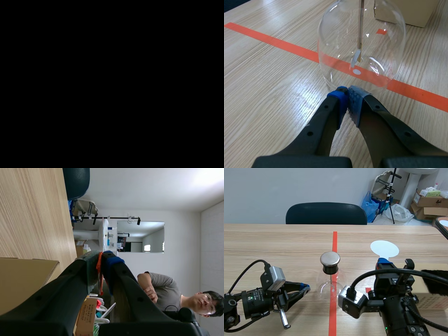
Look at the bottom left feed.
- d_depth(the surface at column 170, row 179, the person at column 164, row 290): 0.50 m
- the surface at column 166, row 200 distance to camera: 2.09 m
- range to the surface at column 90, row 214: 2.26 m
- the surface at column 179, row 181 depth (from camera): 1.58 m
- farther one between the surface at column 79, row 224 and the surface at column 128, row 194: The surface at column 79, row 224
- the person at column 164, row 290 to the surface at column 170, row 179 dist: 1.26 m
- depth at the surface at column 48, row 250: 0.36 m
